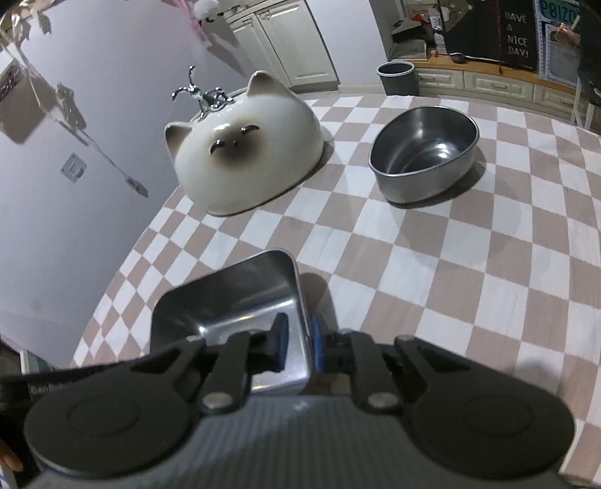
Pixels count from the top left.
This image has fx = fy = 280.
does point (x=101, y=132) exceed 100 cm in distance from the camera
Reply YES or NO.
Answer: NO
What's the range from the camera to point (x=143, y=95)?
Answer: 57.7 cm
distance camera point (x=165, y=46)
Answer: 55.2 cm
Is it the case that point (x=345, y=54) lies farther from the camera than point (x=243, y=197)? Reply YES or NO.
Answer: YES
